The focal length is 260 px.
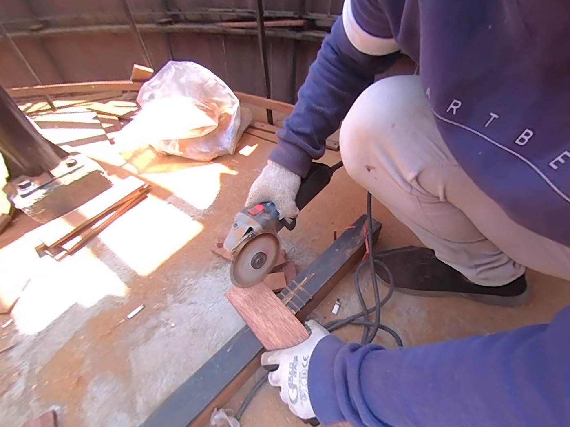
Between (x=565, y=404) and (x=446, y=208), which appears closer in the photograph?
(x=565, y=404)

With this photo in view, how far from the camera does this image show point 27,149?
0.652 metres

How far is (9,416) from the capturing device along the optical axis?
1.355 ft

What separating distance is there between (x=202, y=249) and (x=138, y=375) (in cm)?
26.3

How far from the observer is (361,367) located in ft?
0.927

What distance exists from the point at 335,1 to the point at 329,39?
681mm

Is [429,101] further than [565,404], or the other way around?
[429,101]

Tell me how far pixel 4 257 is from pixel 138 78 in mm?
769

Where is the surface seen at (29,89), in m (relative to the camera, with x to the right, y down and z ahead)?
(-1.073, -0.521, 1.097)

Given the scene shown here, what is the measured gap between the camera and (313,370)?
33.0 cm

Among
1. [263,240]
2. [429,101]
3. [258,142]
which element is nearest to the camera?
[429,101]

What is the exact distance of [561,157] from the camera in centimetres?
15.9

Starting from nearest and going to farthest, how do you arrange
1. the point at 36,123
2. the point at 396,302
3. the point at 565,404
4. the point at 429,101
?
the point at 565,404, the point at 429,101, the point at 396,302, the point at 36,123

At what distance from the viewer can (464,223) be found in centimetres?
34.6

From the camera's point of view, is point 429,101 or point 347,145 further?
point 347,145

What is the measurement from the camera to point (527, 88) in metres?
0.176

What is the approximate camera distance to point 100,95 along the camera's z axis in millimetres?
1179

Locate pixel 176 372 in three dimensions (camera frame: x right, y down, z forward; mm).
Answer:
(-185, 271, 443)

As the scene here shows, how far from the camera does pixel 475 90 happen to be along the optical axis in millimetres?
200

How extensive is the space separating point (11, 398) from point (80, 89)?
1.159 metres

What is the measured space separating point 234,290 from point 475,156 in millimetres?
383

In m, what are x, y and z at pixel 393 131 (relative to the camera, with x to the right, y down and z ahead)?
(0.114, -0.086, 0.273)

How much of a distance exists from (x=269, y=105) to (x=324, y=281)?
69.4cm
